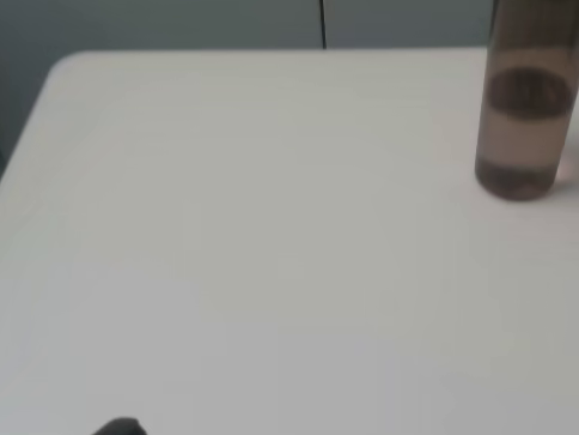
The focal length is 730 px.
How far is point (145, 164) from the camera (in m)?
0.578
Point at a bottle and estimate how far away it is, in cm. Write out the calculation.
Location: (543, 11)
Endpoints: (486, 78), (577, 88)
Apparent size = sqrt((577 - 486)**2 + (88 - 78)**2) = 92 px
Real size ~ 6.0 cm
Distance from the camera = focal length * real size / apparent size = 730 * 6.0 / 92 = 47.6 cm
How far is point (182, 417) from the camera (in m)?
0.421
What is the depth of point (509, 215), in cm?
53.9
